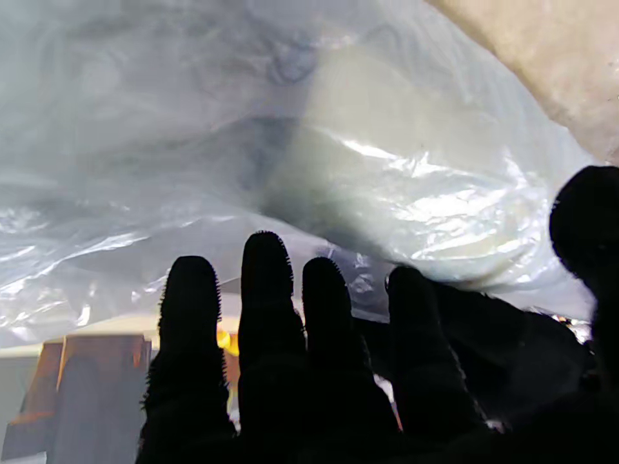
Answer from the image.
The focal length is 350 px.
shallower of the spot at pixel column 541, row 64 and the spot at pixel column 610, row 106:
The spot at pixel column 541, row 64
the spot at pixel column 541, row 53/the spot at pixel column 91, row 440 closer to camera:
The spot at pixel column 541, row 53
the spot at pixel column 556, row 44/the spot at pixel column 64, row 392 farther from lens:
The spot at pixel column 64, row 392
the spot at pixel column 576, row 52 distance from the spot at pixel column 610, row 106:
2.0 inches
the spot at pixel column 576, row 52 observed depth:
5.1 inches
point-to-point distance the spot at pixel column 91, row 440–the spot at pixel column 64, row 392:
2.1 inches
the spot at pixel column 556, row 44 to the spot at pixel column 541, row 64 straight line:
0.4 inches
